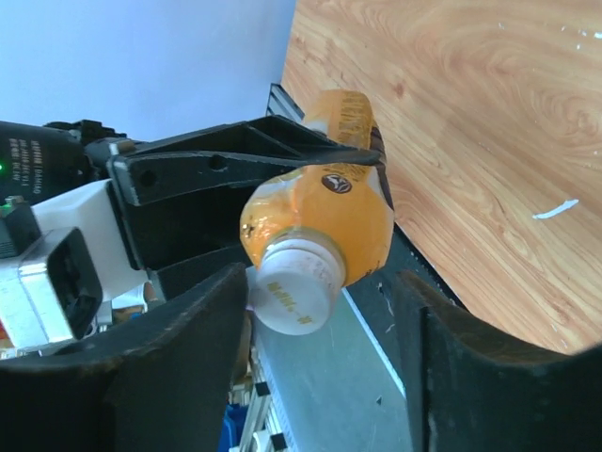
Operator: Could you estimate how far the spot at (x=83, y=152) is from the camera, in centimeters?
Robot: 25.4 centimeters.
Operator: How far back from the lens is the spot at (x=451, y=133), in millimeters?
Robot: 334 millimeters.
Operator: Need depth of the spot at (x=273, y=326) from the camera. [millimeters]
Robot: 148 millimeters.
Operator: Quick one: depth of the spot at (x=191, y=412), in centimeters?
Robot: 9.5 centimeters.
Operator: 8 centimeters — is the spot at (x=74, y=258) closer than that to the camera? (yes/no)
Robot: No.
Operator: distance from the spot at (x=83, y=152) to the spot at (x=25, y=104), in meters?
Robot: 0.507 meters.
